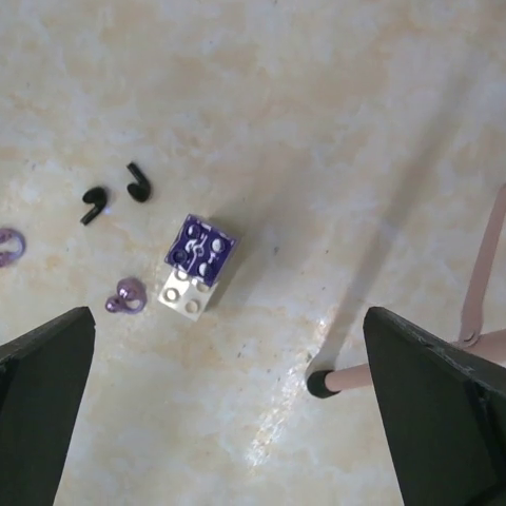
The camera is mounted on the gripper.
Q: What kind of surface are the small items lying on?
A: A shiny, beige marbled floor
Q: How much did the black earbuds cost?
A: The photo can't show what they cost, so I can't tell.
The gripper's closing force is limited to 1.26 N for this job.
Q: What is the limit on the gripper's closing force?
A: 1.26 N
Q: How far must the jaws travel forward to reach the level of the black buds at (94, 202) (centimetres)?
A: 16.8
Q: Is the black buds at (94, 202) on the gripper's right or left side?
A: left
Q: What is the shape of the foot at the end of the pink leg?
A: It is a short, rounded black cap.
